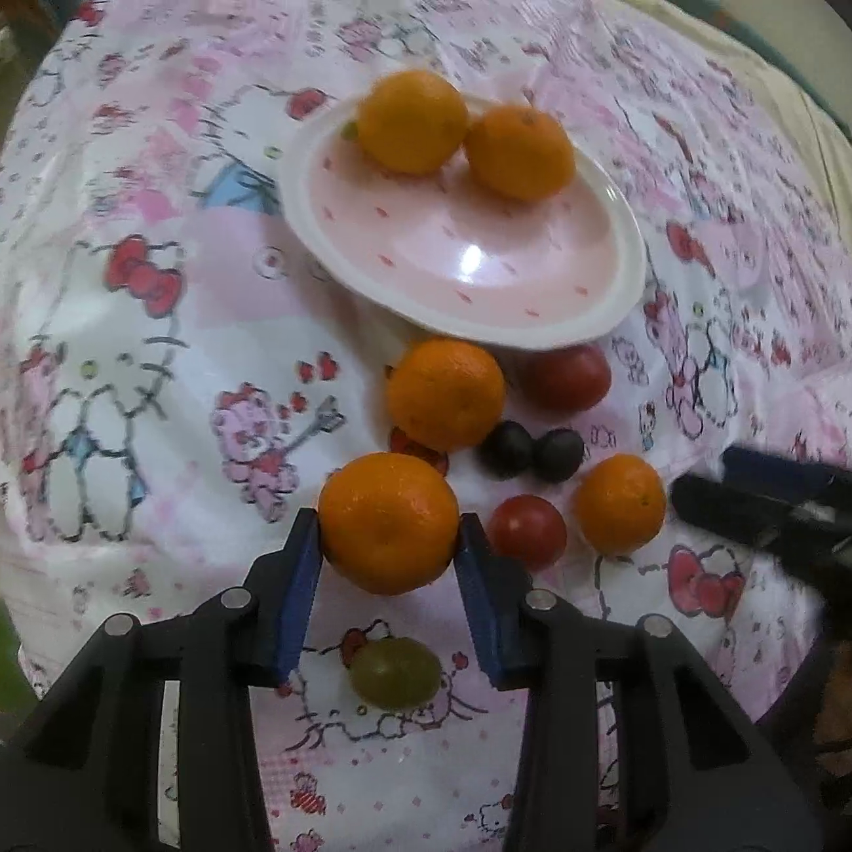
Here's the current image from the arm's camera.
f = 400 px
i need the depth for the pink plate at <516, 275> 19.0 cm
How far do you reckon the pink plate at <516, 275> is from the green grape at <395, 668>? 18.5 cm
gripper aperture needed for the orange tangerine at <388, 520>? 3.9 cm
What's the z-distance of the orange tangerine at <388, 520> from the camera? 10.5 cm
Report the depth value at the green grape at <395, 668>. 11.9 cm
